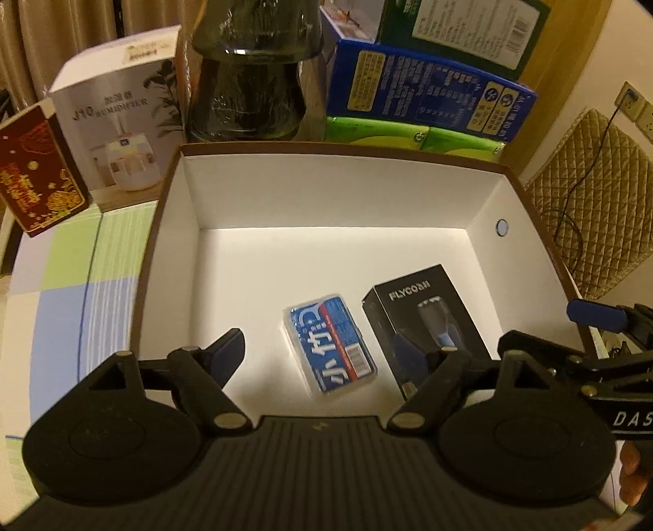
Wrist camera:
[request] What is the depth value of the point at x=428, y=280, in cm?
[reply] The range from the camera to the point at x=428, y=280 is 27.1 cm.
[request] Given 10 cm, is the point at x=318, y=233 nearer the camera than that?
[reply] No.
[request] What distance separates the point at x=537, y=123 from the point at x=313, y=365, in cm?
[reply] The Euclidean distance from the point at x=537, y=123 to the point at x=313, y=365 measures 92.5 cm.
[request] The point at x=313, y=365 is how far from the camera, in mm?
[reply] The camera sees the point at x=313, y=365 at a depth of 229 mm.
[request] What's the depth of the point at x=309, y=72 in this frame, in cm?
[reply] The camera is separated from the point at x=309, y=72 by 29.6 cm.
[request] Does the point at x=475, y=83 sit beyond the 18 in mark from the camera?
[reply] No.
